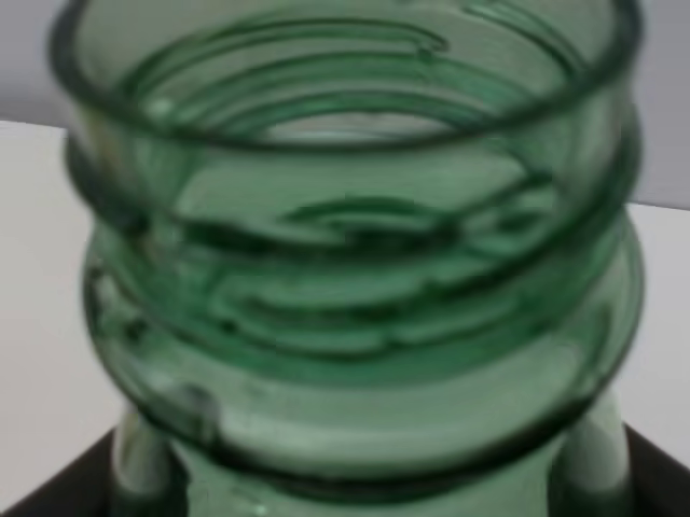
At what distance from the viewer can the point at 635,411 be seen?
0.949ft

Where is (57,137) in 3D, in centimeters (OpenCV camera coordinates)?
(-21.7, -9.5, 49.9)

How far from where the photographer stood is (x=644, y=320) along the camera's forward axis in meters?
0.330

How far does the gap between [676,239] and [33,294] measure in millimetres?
365

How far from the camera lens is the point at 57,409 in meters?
0.309

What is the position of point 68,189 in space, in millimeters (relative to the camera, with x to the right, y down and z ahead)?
(-187, -50, 446)

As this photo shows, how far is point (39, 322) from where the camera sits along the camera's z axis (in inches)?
13.89

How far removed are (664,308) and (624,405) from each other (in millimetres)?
71

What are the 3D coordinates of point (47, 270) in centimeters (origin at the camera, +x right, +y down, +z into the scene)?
(-17.3, 0.5, 38.4)

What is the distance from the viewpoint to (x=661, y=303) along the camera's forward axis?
338 mm

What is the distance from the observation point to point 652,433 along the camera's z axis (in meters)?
0.281

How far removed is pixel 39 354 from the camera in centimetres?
33.6

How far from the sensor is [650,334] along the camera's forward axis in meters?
0.323

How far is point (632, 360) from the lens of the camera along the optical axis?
0.311m
